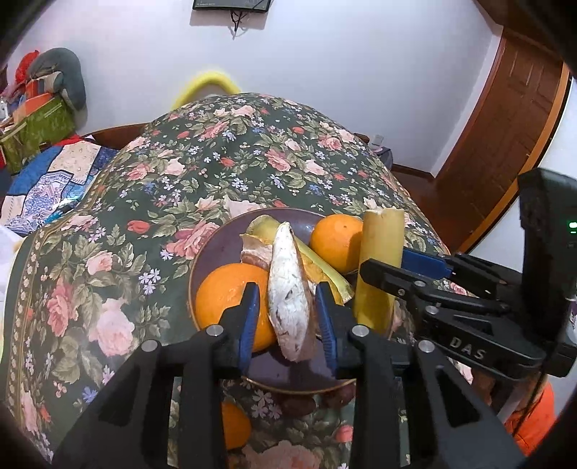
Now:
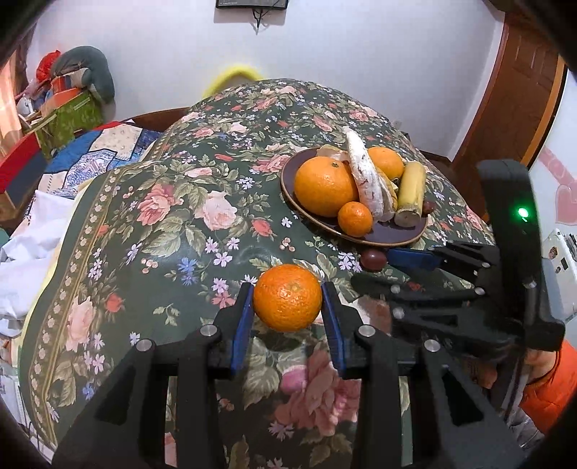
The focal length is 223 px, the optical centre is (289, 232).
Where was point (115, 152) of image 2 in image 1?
[72, 175]
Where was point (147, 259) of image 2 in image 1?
[57, 382]
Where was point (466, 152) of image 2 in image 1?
[450, 168]
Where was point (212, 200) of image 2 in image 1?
[107, 313]
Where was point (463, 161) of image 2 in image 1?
[446, 178]
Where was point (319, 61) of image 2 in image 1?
[299, 69]
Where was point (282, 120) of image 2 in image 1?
[226, 157]
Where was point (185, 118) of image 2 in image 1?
[131, 145]
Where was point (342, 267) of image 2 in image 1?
[256, 412]
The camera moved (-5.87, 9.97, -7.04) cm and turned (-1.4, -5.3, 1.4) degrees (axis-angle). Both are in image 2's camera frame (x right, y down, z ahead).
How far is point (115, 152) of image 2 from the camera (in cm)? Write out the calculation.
In image 1: (72, 175)
Lens distortion: too large to triangulate
Depth by eye ≈ 56.5 cm
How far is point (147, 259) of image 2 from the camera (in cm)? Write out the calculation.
In image 1: (57, 382)
Lens distortion: too large to triangulate
Depth by eye ≈ 15.3 cm
